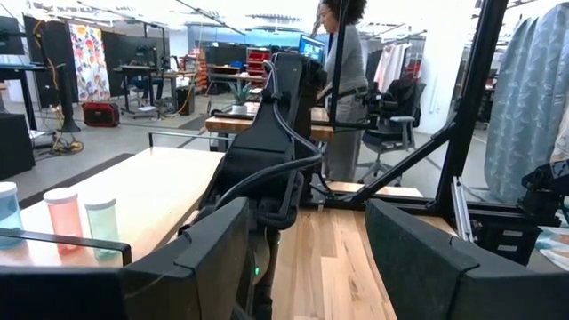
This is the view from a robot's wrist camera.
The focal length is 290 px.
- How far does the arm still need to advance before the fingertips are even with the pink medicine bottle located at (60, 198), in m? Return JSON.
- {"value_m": 0.141}
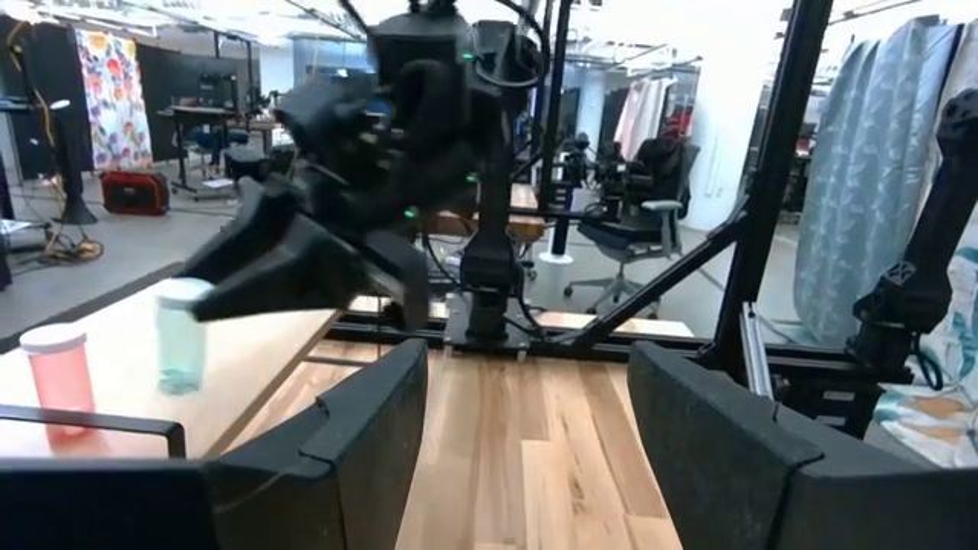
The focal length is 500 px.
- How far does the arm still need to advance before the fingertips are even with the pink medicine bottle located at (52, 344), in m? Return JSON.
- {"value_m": 0.130}
